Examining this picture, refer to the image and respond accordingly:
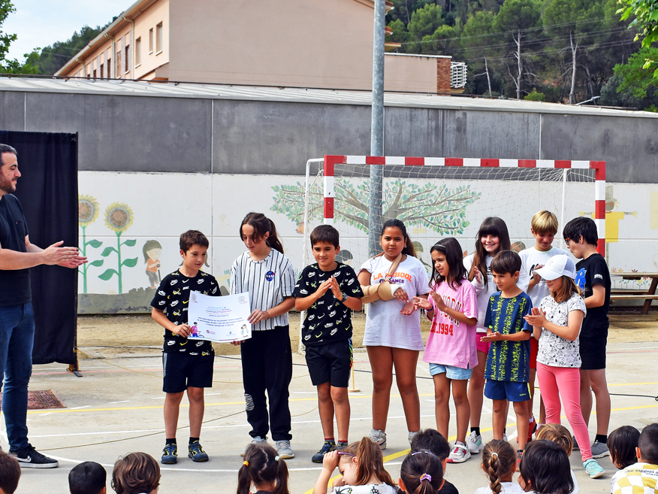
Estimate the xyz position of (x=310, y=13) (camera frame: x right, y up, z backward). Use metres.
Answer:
(-0.65, 8.60, -33.66)

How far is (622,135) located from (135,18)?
23.3 m

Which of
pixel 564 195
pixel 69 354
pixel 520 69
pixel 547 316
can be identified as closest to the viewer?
pixel 547 316

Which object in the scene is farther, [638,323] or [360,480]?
[638,323]

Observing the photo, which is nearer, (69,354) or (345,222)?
(69,354)

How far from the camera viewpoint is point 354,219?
18.4 m

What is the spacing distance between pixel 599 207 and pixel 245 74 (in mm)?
22306

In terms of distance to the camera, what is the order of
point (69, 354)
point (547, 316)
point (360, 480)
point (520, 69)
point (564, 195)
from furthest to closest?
point (520, 69) > point (564, 195) > point (69, 354) > point (547, 316) > point (360, 480)

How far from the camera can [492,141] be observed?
766 inches

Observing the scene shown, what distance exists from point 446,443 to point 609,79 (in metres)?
70.7

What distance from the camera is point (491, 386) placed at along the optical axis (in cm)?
646

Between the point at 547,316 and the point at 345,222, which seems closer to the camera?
the point at 547,316

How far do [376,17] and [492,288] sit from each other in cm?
864

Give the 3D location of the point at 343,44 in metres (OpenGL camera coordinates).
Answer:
(0.57, 7.56, -34.08)

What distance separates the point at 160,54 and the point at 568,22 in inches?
2007

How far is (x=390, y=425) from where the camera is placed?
26.9 feet

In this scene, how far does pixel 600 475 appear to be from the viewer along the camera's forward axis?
618 cm

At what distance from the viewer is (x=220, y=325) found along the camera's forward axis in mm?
6626

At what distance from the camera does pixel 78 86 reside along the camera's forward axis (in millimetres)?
19177

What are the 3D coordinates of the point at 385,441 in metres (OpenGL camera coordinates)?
(0.46, -1.57, -7.17)

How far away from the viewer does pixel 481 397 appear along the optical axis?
6982 mm

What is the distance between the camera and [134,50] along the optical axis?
37.8 meters

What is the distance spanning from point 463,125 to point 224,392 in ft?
36.6
